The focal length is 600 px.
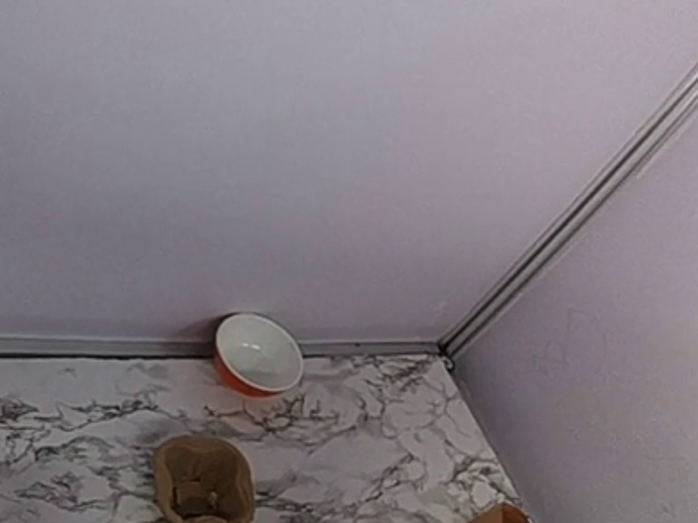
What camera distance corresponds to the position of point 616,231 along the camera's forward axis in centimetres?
87.3

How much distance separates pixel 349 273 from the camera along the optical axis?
804 millimetres

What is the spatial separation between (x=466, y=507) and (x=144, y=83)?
68.3 centimetres

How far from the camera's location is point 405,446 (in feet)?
2.713

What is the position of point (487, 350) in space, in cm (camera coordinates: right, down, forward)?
(24.6, 15.6, 104.5)

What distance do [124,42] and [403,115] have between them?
30.2cm

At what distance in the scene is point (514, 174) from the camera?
30.95 inches

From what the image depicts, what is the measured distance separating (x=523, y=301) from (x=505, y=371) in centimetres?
12.5

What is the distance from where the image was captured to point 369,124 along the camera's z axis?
619 mm

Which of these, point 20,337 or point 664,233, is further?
point 664,233

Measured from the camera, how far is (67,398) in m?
0.598

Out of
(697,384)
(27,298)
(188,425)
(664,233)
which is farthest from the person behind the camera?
(664,233)

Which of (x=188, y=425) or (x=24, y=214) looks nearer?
(x=24, y=214)

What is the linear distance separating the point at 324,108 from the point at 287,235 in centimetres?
17.3

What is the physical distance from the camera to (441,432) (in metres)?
0.890

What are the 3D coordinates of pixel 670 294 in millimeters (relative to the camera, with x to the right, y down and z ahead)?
(467, 45, 795)

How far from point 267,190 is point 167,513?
1.116 feet

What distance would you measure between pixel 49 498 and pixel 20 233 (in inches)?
10.15

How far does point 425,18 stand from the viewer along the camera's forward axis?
541 mm

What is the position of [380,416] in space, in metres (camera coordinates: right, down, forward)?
(0.045, 0.222, 0.847)

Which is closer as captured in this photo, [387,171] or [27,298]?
[27,298]

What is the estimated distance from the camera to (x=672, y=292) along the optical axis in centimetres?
79.3

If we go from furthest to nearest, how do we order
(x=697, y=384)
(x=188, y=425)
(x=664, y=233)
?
(x=664, y=233) → (x=697, y=384) → (x=188, y=425)
